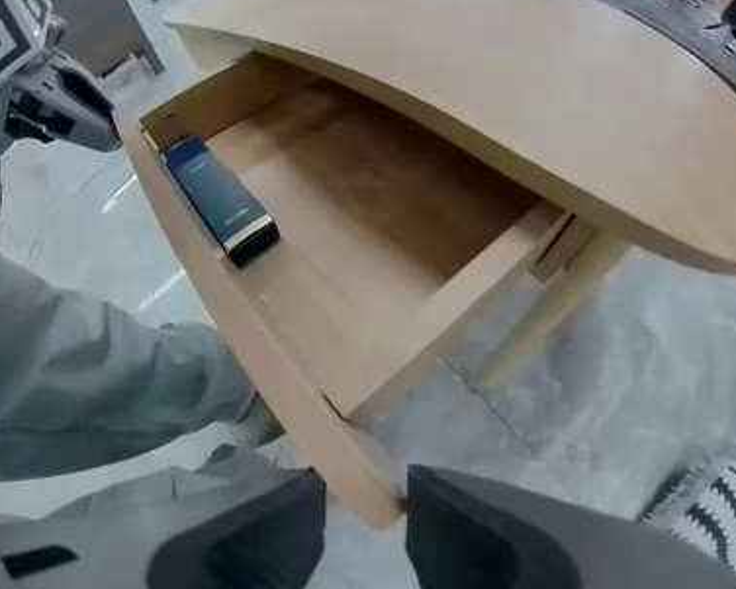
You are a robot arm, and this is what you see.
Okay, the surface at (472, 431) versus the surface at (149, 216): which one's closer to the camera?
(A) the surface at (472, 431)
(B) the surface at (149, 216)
(A) the surface at (472, 431)
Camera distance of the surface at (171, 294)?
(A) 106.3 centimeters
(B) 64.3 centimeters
(B) 64.3 centimeters
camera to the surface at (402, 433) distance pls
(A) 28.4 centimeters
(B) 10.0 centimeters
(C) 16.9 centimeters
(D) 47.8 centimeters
(D) 47.8 centimeters
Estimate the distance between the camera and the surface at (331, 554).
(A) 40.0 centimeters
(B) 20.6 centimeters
(A) 40.0 centimeters
